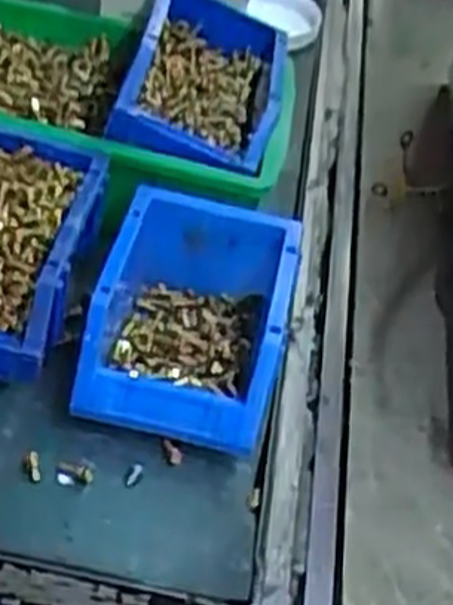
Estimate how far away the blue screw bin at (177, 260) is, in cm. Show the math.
Opposite edges: (217, 202), (160, 437)
Physical size ≈ 14.6 cm
Apparent size = √((217 − 160)² + (437 − 202)²) = 242 px
Focal length ≈ 1030 px
Depth = focal length × physical size / apparent size = 1030 × 14.6 / 242 = 62.1 cm
